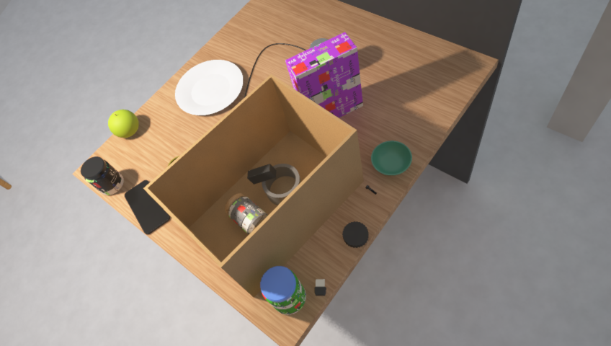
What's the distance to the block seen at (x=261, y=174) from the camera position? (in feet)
3.5
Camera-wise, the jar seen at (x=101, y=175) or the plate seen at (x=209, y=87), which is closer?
jar
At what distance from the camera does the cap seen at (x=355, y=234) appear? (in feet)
3.3
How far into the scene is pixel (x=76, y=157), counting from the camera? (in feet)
7.4
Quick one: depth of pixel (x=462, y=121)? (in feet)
5.0
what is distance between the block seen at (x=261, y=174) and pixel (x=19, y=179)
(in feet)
5.8
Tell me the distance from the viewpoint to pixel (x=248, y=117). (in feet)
3.4
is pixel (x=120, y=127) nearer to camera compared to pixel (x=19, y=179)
yes
